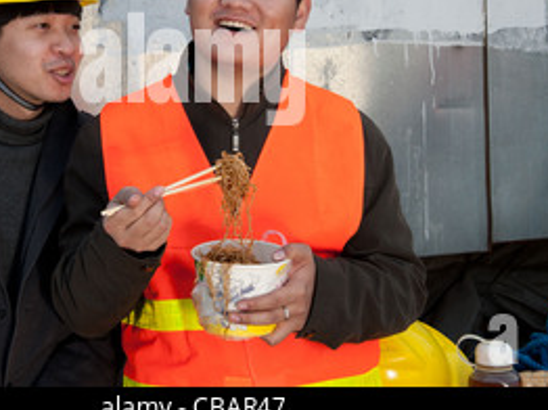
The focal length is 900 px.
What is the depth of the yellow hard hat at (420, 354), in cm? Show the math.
Edges: (379, 369), (472, 370)
Actual span ≈ 28.1 cm
Apparent span = sqrt((472 - 379)^2 + (370 - 369)^2) = 93 px
Depth = focal length * actual span / apparent span = 900 * 28.1 / 93 = 271.9 cm
